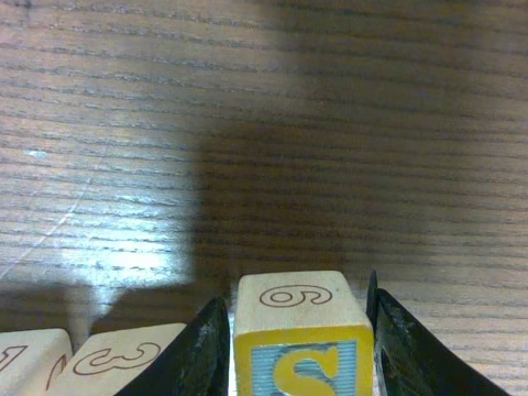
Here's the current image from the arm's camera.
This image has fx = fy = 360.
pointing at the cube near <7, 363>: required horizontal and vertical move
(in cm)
left: 6.8; down: 0.0

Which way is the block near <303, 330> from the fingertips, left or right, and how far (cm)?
right: 0.3

